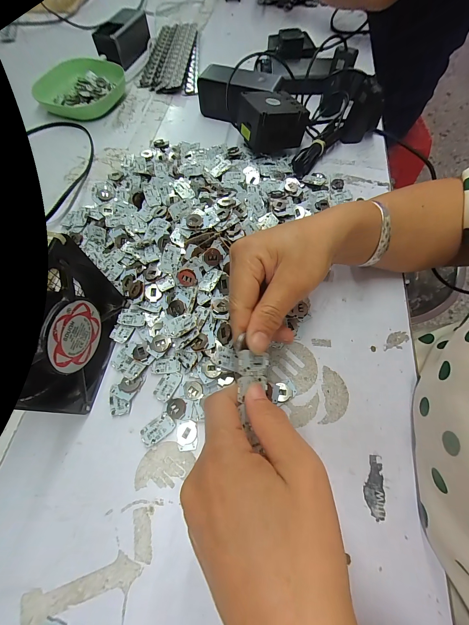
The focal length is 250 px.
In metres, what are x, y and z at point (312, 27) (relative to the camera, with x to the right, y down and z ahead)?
(0.190, -0.693, 0.606)

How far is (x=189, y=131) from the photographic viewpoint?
0.43 metres

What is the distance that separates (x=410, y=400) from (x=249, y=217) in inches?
9.70

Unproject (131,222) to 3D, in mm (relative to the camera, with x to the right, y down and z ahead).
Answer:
(-129, -112, 312)

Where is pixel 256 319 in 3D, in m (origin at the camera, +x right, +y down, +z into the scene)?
(0.015, 0.005, 0.178)

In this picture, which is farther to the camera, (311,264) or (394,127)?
(394,127)

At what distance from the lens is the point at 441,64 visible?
23.17 inches

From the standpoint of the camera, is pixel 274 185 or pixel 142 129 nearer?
pixel 274 185

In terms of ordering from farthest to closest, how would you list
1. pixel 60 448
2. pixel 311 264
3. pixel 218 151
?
1. pixel 218 151
2. pixel 60 448
3. pixel 311 264

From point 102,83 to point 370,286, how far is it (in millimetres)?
601

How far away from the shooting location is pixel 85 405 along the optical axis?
0.757 ft

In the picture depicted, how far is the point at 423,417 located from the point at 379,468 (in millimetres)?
57

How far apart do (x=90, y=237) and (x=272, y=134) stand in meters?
0.28

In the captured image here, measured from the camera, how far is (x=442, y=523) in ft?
0.57

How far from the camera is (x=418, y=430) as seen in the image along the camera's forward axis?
0.21 meters

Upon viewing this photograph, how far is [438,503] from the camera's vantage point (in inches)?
7.12

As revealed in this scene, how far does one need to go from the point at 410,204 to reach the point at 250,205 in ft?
0.53

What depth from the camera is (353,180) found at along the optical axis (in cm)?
35.8

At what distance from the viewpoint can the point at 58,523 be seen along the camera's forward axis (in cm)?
20.2

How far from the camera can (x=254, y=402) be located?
0.16 m

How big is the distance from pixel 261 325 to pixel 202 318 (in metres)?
0.09

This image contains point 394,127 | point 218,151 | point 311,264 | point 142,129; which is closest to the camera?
point 311,264

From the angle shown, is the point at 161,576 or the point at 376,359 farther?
the point at 376,359
